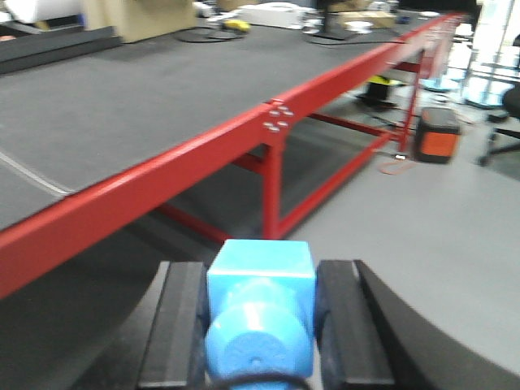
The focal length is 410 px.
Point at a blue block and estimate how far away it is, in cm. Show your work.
Location: (261, 279)
Edge pixels: (209, 308), (313, 310)
Apparent size = √((313 − 209)² + (310 − 308)²) = 104 px
Real size ≈ 2.8 cm
Depth = focal length × real size / apparent size = 410 × 2.8 / 104 = 11.0 cm
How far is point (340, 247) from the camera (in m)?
1.759
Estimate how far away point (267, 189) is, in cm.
129.0
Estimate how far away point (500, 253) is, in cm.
171.6
